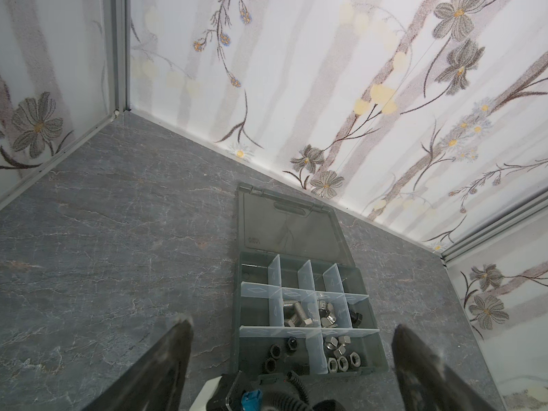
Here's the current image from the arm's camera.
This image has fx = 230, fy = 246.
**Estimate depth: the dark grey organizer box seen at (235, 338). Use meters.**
about 0.352m

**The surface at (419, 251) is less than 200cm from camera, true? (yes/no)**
yes

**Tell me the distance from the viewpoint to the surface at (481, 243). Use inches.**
about 30.7in

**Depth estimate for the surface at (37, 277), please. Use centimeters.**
about 34.2cm

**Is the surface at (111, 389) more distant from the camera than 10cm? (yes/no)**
no

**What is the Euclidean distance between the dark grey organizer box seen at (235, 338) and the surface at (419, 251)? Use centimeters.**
about 72.5cm

